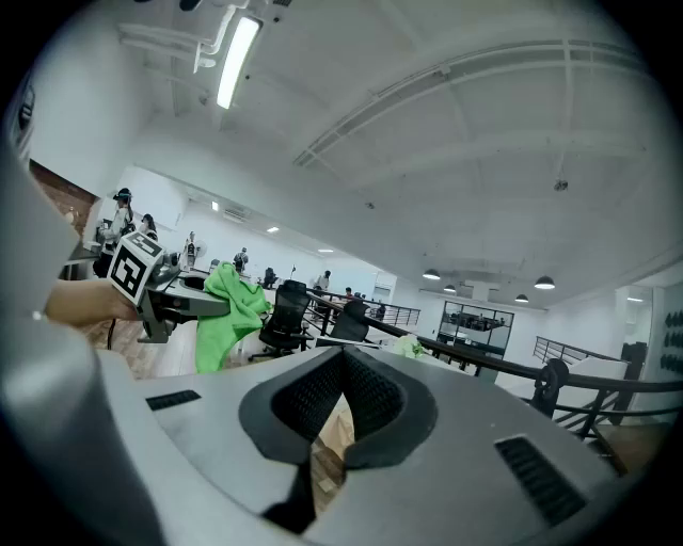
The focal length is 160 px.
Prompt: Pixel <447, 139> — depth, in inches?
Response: 68.1 in.

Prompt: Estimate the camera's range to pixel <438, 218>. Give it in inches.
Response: Its depth is about 145.1 in.

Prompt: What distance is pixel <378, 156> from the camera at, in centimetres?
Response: Estimated at 253.4 cm.

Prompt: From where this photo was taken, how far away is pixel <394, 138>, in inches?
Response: Around 81.4 in.

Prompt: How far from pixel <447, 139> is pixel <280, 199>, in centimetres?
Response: 312.7 cm

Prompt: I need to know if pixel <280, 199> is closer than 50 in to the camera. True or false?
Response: False

